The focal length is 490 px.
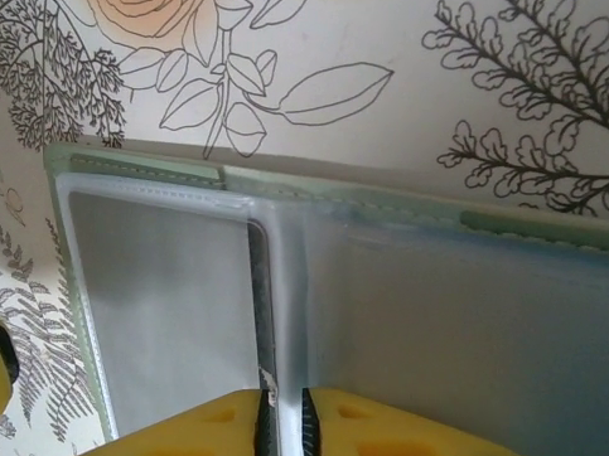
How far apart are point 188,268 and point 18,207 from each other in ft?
0.233

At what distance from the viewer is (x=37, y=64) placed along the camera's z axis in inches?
4.49

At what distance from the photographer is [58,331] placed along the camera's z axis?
0.155m

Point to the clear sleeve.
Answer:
(164,287)

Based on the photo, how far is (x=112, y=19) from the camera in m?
0.096

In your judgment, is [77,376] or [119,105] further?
[77,376]

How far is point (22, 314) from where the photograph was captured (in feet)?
0.540

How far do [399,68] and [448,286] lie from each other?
1.30 inches

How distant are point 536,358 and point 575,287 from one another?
0.49 inches

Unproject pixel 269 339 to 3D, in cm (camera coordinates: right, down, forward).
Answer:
(-0.7, 2.2, 9.9)

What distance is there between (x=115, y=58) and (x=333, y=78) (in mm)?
51

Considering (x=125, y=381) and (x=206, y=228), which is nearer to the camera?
(x=206, y=228)

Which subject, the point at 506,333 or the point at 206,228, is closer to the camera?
the point at 506,333

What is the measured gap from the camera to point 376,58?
72 millimetres

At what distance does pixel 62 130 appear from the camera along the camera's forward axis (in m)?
0.117

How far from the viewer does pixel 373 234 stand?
0.080 metres

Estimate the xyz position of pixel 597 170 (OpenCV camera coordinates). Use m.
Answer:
(0.037, -0.007, 0.063)

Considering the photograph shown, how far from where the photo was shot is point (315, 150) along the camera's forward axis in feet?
0.272
